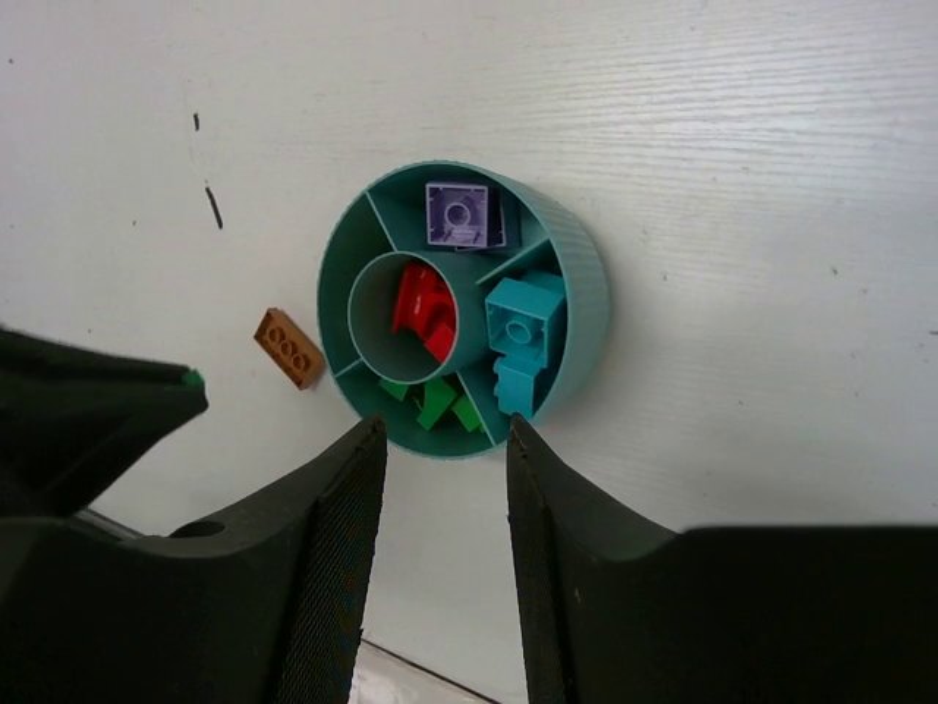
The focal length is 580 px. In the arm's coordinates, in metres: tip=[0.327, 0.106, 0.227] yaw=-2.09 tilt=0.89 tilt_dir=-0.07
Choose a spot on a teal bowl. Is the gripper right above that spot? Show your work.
Teal bowl: pixel (370, 275)
Spot straight below the gripper: (634, 353)
Gap right in the picture: about -0.101 m
Gap up in the picture: about 0.044 m
Picture right, in the arm's axes = (cos(yaw), sin(yaw)) = (cos(-2.09), sin(-2.09)) = (-0.496, -0.868)
Picture up, in the arm's axes = (-sin(yaw), cos(yaw)) = (0.868, -0.496)
Move = gap right * picture right + gap up * picture up = -0.101 * (-0.496, -0.868) + 0.044 * (0.868, -0.496) = (0.088, 0.066) m
New position = tip + move = (0.327, 0.106) + (0.088, 0.066) = (0.415, 0.172) m
Distance to move = sqrt(0.088^2 + 0.066^2) = 0.110 m
Lined up (within 0.02 m)? 0.110 >= 0.02, so no
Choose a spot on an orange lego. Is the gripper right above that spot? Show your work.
Orange lego: pixel (287, 345)
Spot straight below the gripper: (634, 353)
Gap right in the picture: about -0.270 m
Gap up in the picture: about -0.006 m
Picture right, in the arm's axes = (cos(yaw), sin(yaw)) = (cos(-2.09), sin(-2.09)) = (-0.496, -0.868)
Picture up, in the arm's axes = (-sin(yaw), cos(yaw)) = (0.868, -0.496)
Move = gap right * picture right + gap up * picture up = -0.270 * (-0.496, -0.868) + (-0.006) * (0.868, -0.496) = (0.129, 0.237) m
New position = tip + move = (0.327, 0.106) + (0.129, 0.237) = (0.456, 0.343) m
Distance to move = sqrt(0.129^2 + 0.237^2) = 0.270 m
Lined up (within 0.02 m)? 0.270 >= 0.02, so no
